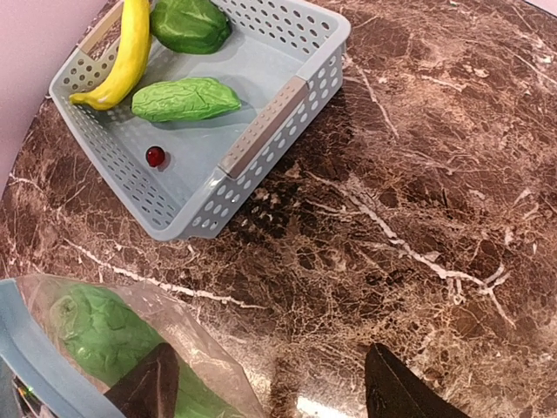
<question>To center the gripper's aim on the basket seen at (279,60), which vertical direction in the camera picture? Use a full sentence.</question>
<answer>Shift up, then it points at the basket seen at (279,60).</answer>
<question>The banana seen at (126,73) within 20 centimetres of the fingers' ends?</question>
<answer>no</answer>
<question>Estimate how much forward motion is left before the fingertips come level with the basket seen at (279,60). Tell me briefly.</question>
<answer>26.2 centimetres from the fingertips.</answer>
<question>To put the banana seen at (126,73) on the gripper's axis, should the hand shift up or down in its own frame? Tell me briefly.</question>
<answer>It's up.</answer>
